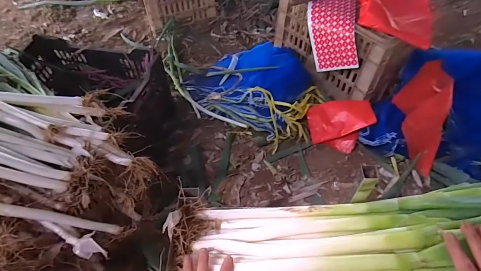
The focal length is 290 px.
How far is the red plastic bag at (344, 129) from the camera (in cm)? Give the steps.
Endpoints: (307, 120), (376, 120)
True size ≈ 24.5 cm
Size in pixels = 376 - 307 = 69 px
Distance from the camera = focal length · true size / size in pixels = 290 · 24.5 / 69 = 103.0 cm
